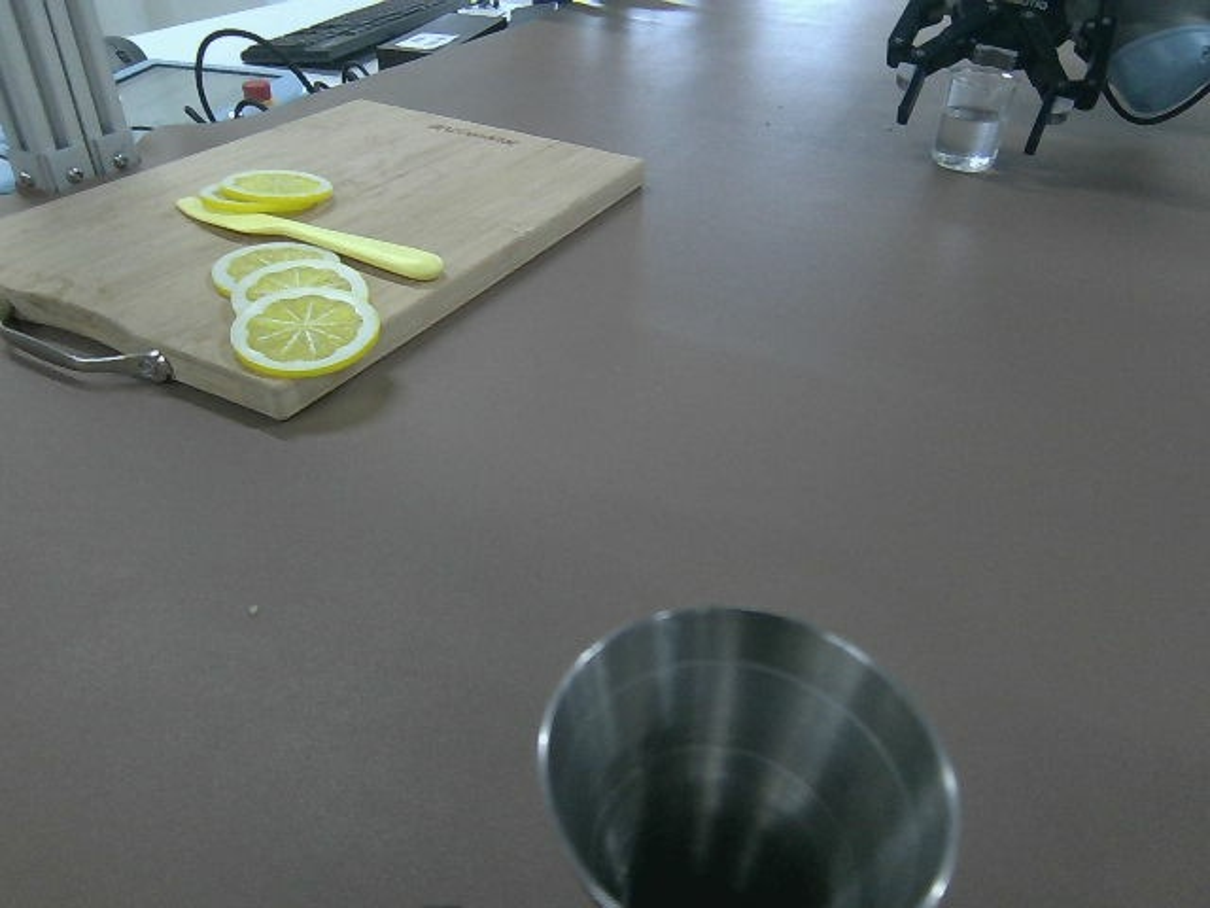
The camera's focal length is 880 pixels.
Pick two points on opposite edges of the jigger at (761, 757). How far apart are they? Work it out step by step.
Actual span ≈ 4.7 cm
Edges: (539, 757), (946, 757)
Span in the image = 946 - 539 = 407 px
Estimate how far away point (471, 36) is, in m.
1.07
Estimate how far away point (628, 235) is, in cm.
51.4
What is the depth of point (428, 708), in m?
0.24
